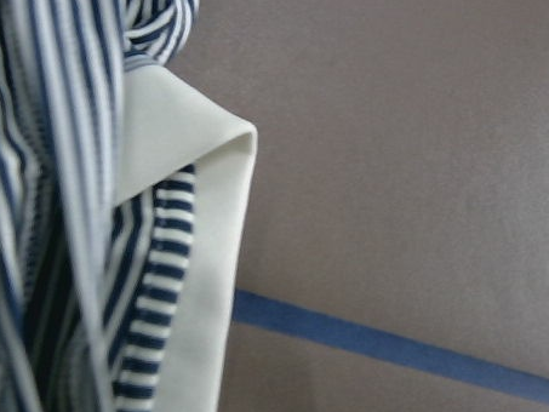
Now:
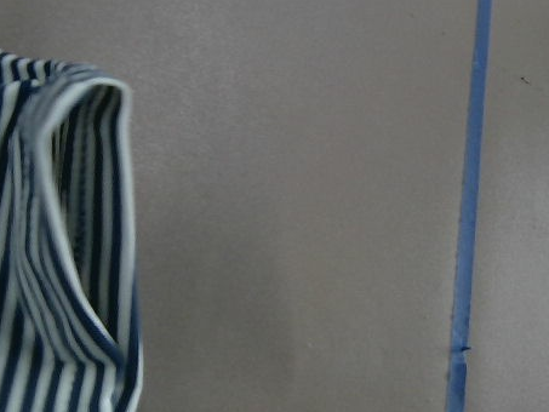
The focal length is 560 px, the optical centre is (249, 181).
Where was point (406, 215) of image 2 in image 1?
out of view
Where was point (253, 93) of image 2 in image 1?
out of view
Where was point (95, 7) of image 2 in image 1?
out of view
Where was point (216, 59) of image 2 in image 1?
out of view
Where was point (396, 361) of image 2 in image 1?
out of view
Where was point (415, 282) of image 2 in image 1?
out of view
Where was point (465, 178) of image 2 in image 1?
out of view
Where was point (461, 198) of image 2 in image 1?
out of view
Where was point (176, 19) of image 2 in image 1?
out of view
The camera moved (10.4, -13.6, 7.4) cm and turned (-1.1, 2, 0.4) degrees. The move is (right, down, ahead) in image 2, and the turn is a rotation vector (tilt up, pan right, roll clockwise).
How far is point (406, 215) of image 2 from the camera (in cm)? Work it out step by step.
Same point in image 1: out of view, so can't triangulate
Depth by eye ≈ 24.5 cm
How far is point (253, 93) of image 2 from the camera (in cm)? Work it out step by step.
Same point in image 1: out of view, so can't triangulate
Depth by eye ≈ 22.0 cm
